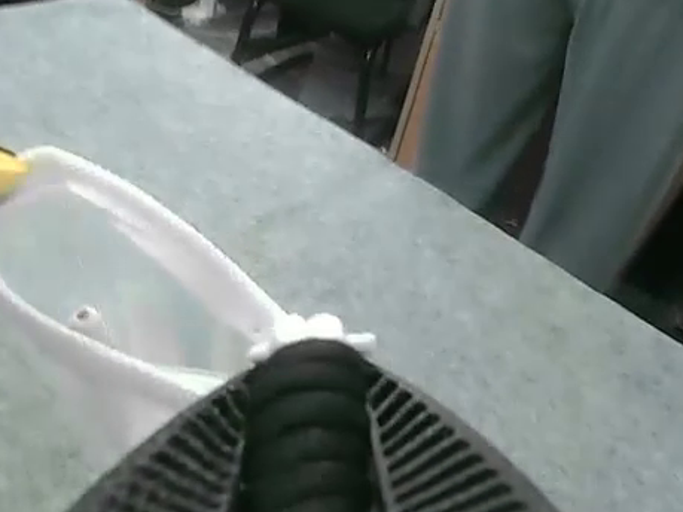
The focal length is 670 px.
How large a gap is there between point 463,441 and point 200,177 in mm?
460

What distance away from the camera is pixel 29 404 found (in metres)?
0.36

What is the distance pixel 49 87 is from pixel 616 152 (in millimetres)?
617

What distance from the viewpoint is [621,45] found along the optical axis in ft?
2.39

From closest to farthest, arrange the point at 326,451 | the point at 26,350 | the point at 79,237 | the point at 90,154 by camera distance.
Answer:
1. the point at 326,451
2. the point at 79,237
3. the point at 26,350
4. the point at 90,154

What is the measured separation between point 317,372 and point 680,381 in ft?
1.42

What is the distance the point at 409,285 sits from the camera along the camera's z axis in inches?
19.26

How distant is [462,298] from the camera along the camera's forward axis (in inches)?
19.34

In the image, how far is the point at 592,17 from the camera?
74.0cm

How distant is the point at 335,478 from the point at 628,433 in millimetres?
382

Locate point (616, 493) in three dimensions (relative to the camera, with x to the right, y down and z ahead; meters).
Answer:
(0.160, 0.138, 0.393)

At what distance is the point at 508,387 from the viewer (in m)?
0.44

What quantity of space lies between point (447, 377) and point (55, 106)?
389 millimetres

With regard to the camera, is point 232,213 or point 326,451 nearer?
point 326,451

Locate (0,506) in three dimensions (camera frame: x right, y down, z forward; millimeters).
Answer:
(-158, 116, 321)

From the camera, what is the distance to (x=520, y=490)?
92 millimetres

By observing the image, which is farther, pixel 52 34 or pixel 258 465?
pixel 52 34

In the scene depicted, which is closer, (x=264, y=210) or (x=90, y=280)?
(x=90, y=280)

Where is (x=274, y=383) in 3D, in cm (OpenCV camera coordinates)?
(-1.2, 2.2, 11.8)

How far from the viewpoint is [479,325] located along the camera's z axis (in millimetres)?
473

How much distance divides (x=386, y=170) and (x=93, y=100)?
258 millimetres

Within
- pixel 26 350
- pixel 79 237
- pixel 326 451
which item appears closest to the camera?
pixel 326 451

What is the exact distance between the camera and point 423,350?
44.5 cm
